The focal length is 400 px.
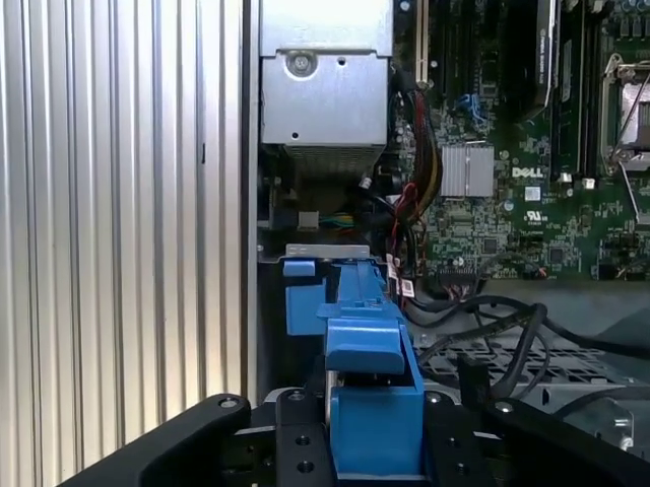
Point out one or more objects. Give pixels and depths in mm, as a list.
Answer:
- blue carrier [371,401]: 101 mm

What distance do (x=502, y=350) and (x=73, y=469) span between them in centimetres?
39.8

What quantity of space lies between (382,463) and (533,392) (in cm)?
21.7

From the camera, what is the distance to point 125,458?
0.276 ft

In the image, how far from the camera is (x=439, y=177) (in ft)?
0.923

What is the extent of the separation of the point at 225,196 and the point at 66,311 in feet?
0.583

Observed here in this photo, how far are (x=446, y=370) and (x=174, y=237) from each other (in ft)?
0.832

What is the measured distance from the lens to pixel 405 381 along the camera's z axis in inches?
4.31

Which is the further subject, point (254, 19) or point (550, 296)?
point (550, 296)

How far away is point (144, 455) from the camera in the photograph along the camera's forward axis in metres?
0.085

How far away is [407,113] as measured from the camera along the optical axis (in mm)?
276

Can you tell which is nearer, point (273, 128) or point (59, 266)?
point (273, 128)

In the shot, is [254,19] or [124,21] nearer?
[254,19]

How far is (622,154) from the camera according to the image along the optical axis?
334 mm

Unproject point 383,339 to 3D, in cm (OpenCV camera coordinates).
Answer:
(1.6, 2.4, 10.6)

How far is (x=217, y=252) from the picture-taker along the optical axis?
361 millimetres

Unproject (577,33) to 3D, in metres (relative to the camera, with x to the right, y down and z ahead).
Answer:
(0.204, -0.173, 0.320)

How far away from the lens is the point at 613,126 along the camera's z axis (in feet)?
1.107
